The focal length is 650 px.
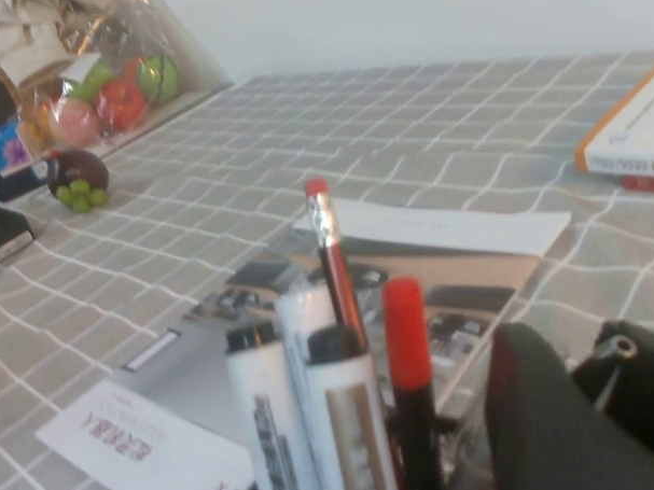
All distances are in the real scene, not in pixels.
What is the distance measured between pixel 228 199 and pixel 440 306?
0.311 m

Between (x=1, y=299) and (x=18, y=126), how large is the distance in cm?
54.3

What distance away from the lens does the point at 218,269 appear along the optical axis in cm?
51.2

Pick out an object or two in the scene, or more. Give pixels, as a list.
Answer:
- slim grey pen (614, 345)

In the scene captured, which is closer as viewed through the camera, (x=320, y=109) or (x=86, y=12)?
(x=320, y=109)

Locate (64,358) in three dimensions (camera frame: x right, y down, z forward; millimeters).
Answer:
(-187, 81, 462)

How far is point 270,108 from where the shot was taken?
0.880 meters

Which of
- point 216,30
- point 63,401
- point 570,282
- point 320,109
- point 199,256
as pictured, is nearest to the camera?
point 570,282

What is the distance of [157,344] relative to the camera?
439 mm

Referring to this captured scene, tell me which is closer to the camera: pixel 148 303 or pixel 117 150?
pixel 148 303

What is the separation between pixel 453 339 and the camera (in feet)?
1.156

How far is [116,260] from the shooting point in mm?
587

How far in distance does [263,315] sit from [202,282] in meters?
0.089

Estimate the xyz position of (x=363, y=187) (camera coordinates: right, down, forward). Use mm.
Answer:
(32, -50, 567)

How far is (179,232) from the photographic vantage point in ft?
1.969

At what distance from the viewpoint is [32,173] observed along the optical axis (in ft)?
3.064

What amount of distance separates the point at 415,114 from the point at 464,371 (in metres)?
0.412

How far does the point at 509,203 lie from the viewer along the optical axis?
0.470 meters
